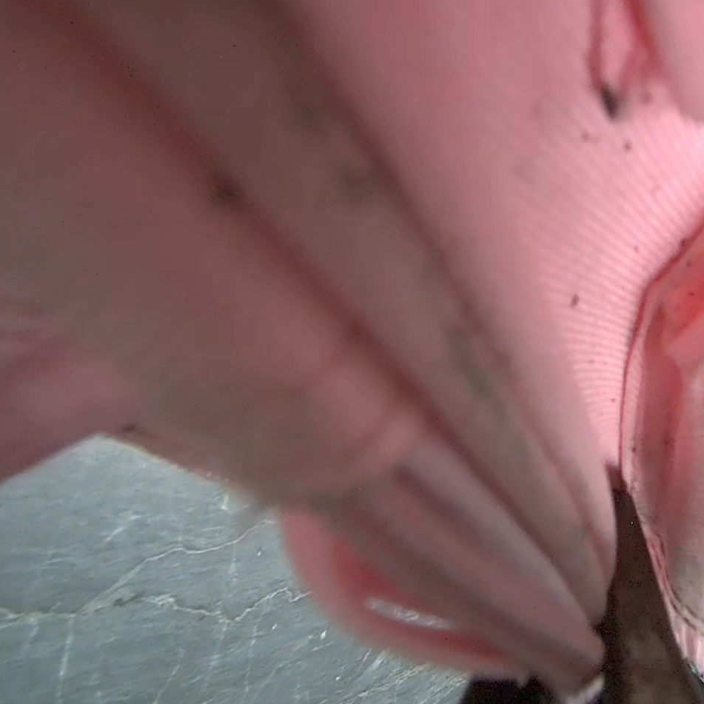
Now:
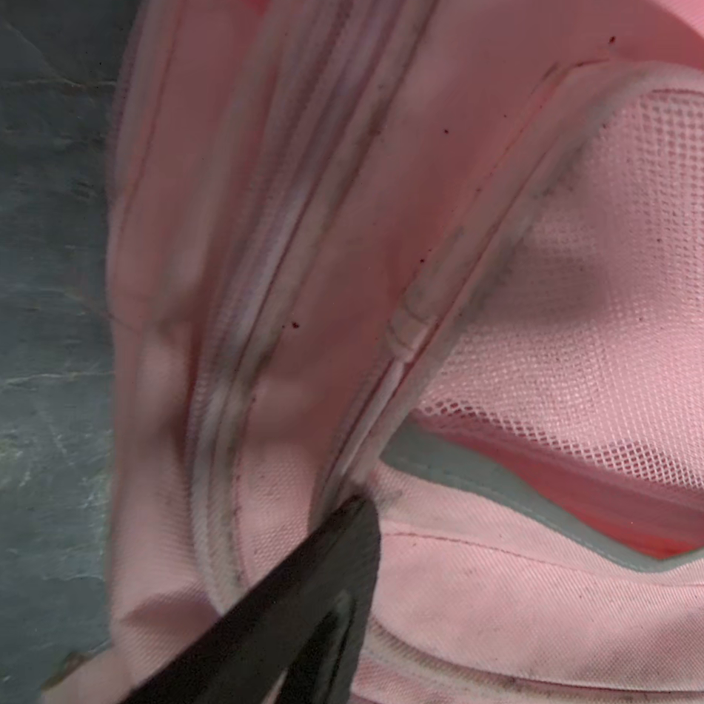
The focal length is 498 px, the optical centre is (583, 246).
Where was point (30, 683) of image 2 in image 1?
out of view
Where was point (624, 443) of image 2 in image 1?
moved
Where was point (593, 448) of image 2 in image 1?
moved
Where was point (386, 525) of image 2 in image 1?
moved
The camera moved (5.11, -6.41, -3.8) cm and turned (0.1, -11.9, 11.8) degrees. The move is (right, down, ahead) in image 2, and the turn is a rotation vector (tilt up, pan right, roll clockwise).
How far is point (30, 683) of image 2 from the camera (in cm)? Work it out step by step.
Same point in image 1: out of view, so can't triangulate
Depth by eye: about 13.9 cm
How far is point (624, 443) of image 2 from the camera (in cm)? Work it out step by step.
Same point in image 1: it moved, so can't triangulate
Depth by eye: about 12.2 cm
